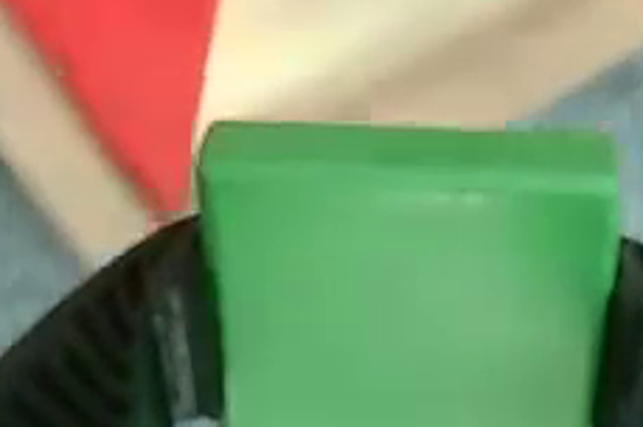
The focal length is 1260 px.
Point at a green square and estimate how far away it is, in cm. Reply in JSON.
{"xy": [411, 276], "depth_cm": 11.2}
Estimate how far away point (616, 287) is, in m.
0.114
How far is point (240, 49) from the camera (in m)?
0.152
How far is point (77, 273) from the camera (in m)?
0.163
